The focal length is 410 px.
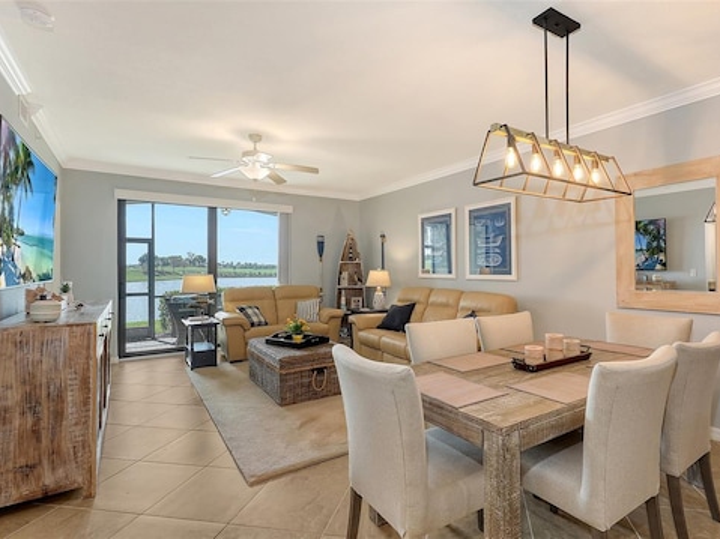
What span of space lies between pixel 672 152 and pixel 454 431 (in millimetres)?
2866

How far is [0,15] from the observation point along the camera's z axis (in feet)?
7.65

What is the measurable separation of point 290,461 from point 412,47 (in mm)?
2633

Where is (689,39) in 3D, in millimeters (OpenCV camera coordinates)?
(1874, -1310, 2106)

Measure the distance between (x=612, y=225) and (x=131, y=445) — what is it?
160 inches

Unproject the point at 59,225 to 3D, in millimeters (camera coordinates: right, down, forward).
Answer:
(-3487, -510, 5205)

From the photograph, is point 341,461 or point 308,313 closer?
point 341,461

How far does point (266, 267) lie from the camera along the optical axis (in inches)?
266

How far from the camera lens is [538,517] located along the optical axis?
1.94m

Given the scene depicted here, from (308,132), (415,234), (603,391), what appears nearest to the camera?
(603,391)

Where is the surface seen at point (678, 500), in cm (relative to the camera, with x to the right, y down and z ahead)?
(137, 99, 159)

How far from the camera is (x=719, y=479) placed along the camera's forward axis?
7.03 feet

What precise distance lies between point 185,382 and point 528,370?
3.91 metres

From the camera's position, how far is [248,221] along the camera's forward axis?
659 cm

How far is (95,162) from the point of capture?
540cm

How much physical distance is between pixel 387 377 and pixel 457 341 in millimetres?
1198

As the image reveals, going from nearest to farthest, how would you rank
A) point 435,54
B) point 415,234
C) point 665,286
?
point 435,54 → point 665,286 → point 415,234

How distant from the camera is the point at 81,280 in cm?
541

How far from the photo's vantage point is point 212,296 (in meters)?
6.26

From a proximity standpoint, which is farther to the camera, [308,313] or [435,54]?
[308,313]

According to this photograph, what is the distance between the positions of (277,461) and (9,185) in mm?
2200

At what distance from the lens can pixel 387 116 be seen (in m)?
3.45

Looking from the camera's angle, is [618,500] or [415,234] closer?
[618,500]
